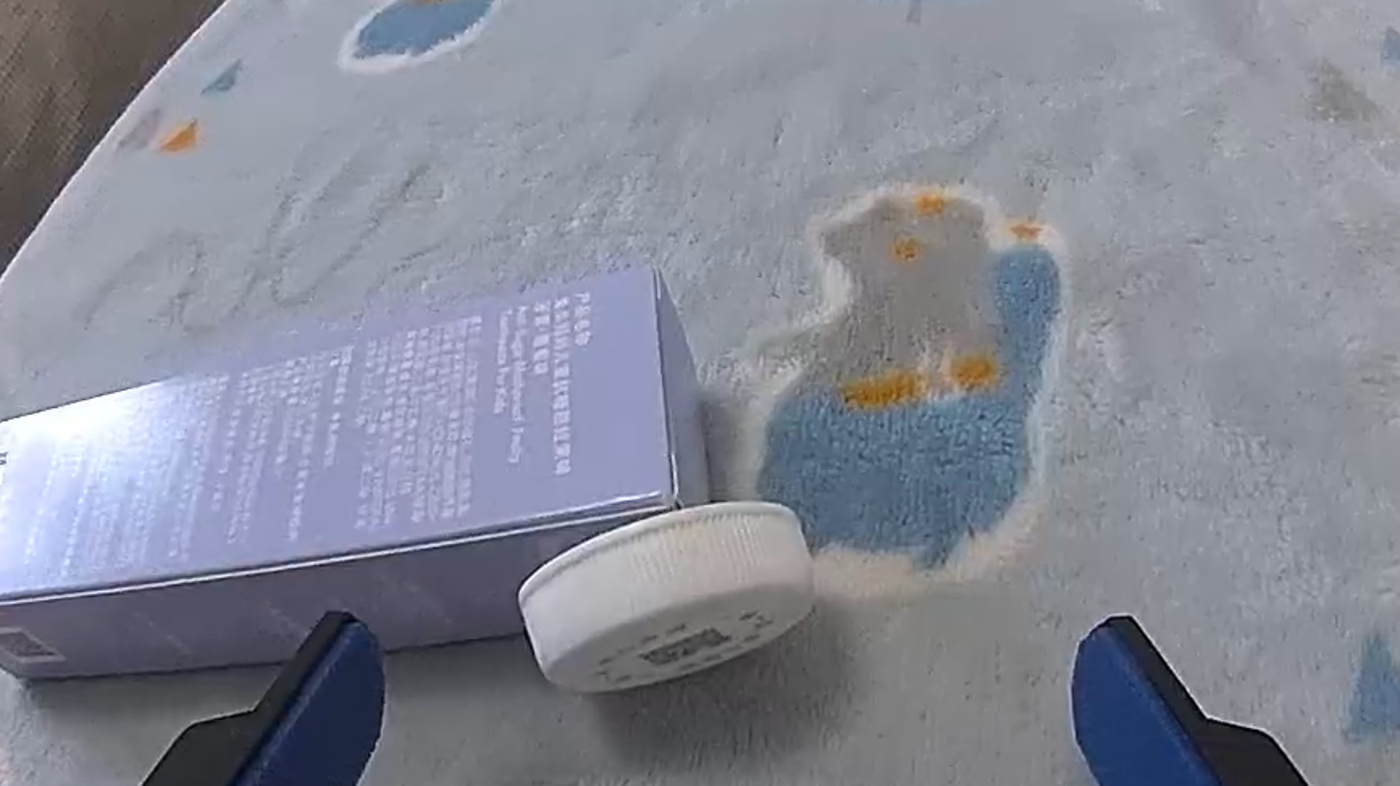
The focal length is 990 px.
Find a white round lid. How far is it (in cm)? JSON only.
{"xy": [670, 617], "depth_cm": 11.4}
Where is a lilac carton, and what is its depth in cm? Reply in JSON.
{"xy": [344, 476], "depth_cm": 13.7}
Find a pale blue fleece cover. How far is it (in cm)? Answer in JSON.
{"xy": [1297, 249], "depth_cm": 17.2}
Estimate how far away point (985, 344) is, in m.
0.17
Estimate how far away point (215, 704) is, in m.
0.15
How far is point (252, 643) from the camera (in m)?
0.15
